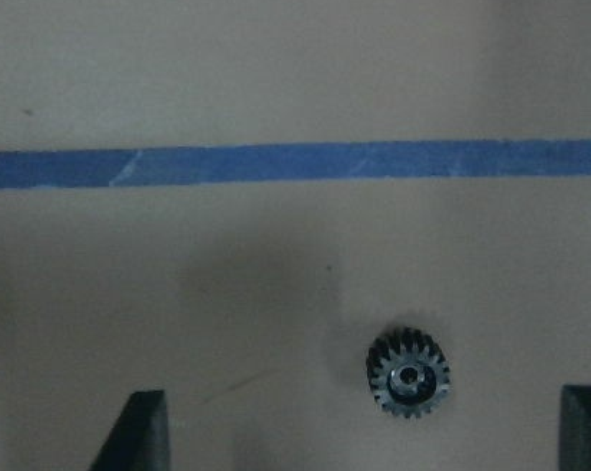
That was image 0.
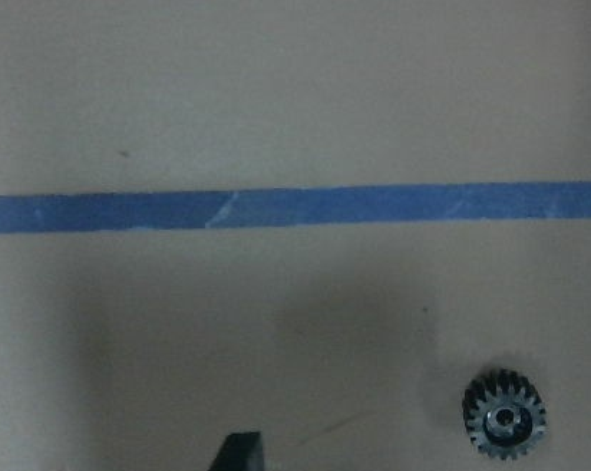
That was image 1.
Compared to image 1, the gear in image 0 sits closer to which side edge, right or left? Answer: left
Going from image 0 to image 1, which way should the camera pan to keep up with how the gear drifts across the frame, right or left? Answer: right
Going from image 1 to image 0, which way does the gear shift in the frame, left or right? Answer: left
